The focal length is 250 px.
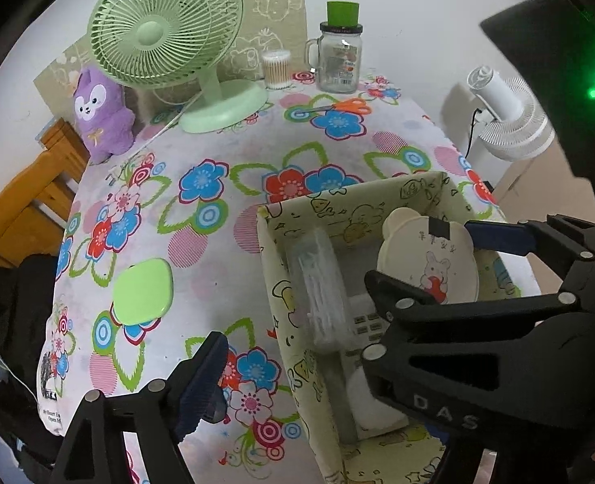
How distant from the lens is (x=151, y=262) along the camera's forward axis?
0.855ft

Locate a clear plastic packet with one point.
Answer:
(318,285)

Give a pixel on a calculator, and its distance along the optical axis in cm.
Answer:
(369, 330), 18.3 cm

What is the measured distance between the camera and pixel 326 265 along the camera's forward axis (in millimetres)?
168

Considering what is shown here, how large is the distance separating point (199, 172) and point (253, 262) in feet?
0.545

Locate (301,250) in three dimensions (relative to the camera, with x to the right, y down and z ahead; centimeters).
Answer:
(0.3, 0.6, 18.1)

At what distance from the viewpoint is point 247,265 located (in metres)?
0.254

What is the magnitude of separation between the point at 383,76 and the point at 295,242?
502 mm

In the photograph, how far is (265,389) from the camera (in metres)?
0.194

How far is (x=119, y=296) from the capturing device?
243 mm

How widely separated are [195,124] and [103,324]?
1.128 feet

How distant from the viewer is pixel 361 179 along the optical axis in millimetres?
297

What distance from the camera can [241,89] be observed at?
1.322ft

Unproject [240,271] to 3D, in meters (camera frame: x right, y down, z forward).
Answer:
(-0.059, 0.030, 0.251)

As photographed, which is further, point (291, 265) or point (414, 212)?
point (291, 265)

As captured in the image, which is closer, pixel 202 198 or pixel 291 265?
pixel 291 265

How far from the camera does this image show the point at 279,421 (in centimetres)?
17.8

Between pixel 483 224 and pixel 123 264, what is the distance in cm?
38.1

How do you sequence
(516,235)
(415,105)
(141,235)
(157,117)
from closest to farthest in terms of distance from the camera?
(516,235)
(141,235)
(415,105)
(157,117)
